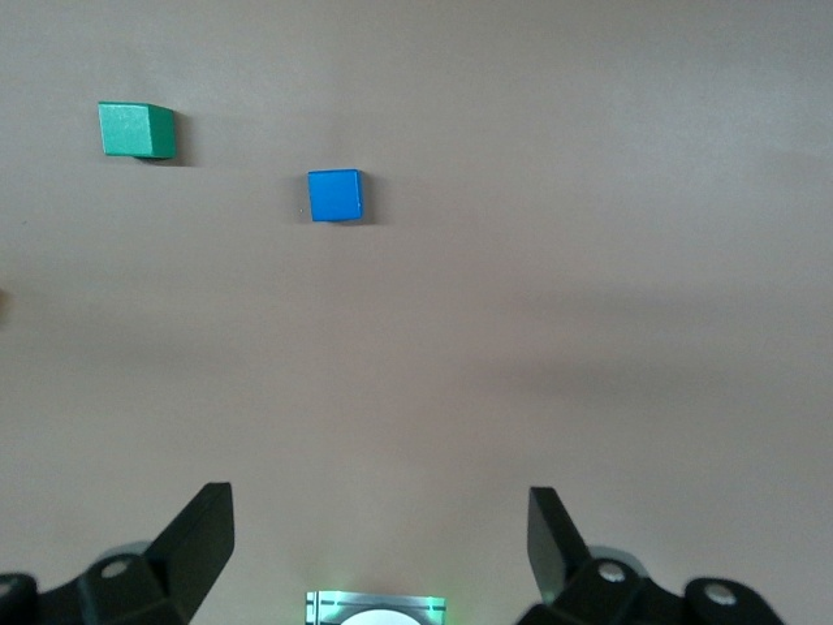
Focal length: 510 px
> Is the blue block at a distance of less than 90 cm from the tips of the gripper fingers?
yes
